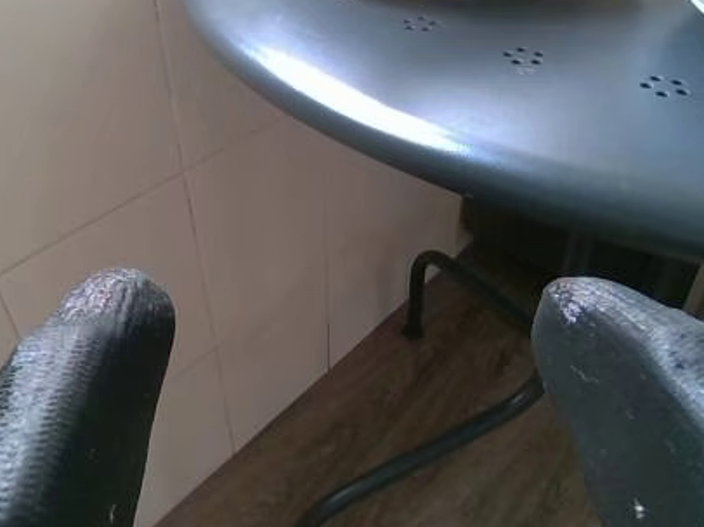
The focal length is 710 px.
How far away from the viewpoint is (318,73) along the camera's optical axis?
0.272 meters

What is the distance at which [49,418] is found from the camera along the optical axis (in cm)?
6.4

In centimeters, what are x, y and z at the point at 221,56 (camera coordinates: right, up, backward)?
(-6.1, 9.7, -32.2)

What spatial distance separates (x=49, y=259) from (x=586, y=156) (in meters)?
0.456

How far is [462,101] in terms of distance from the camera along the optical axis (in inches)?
9.86

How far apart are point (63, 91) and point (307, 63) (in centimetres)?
28.8

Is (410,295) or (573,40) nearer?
(573,40)

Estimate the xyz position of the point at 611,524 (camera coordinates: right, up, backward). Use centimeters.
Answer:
(3.1, -3.1, -8.7)

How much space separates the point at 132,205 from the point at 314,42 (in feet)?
1.162

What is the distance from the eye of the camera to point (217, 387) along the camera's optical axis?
2.722 ft

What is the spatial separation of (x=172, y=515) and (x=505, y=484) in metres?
0.414

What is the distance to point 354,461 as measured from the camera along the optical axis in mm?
919

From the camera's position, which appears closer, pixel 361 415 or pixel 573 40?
pixel 573 40

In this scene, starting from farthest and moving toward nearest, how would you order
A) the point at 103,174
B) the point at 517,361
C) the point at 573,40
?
the point at 517,361 > the point at 103,174 > the point at 573,40

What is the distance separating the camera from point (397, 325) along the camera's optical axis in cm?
110.6

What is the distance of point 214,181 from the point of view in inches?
26.32

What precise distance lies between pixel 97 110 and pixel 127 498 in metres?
0.494

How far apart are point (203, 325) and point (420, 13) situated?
521mm

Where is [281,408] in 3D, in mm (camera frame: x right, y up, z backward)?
(-97, -198, -967)

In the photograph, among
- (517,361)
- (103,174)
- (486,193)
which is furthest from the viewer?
(517,361)

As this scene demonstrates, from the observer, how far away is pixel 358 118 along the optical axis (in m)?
0.256

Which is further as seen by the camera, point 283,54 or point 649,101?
point 283,54

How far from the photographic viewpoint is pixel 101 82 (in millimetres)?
513
